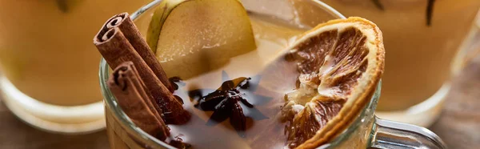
Query: how far the star anise at pixel (231, 102) from the whole spice at pixel (152, 82)
A) 151mm
B) 26mm
C) 47mm
D) 84mm
Result: B) 26mm
Query: what's the real distance the point at (29, 109) to the point at (185, 119)
A) 121mm
B) 240mm
Result: A) 121mm
Query: depth of the star anise
A) 287mm
B) 144mm
Result: A) 287mm
Query: How far do you reckon the point at (425, 1) is from the point at (12, 40)?
A) 100mm
B) 237mm
C) 365mm
D) 154mm
Result: D) 154mm
Query: Give me the range from the camera to the whole spice at pixel (152, 82).
A) 59mm
B) 597mm
C) 275mm
D) 127mm
Result: C) 275mm
Query: What distance separates the point at (185, 119) from the camera?
A) 1039mm
B) 283mm
C) 542mm
Result: B) 283mm
Query: What's the distance to the point at (29, 109) from the camera position?
A) 752mm
B) 382mm
C) 99mm
D) 194mm
Result: B) 382mm
Query: distance camera the point at (425, 1)
A) 340mm
B) 224mm
Result: A) 340mm
